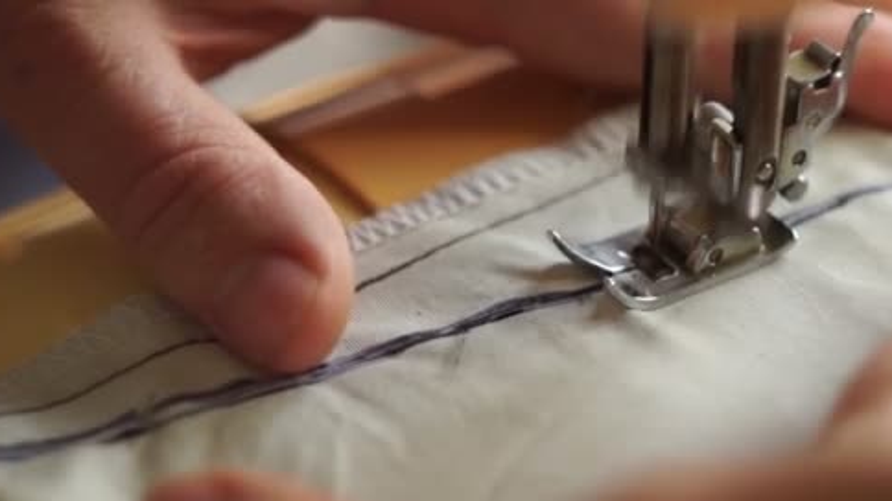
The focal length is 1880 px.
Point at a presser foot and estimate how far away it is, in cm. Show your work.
Pixel: (671, 269)
Edges: (575, 264), (795, 244)
Size in pixels = √((795 − 575)² + (264 − 244)²) = 221 px
Physical size ≈ 2.7 cm
Depth = focal length × physical size ÷ size in pixels = 1880 × 2.7 ÷ 221 = 23.0 cm
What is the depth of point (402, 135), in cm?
26.7
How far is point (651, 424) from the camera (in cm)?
20.6
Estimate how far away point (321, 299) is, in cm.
21.5
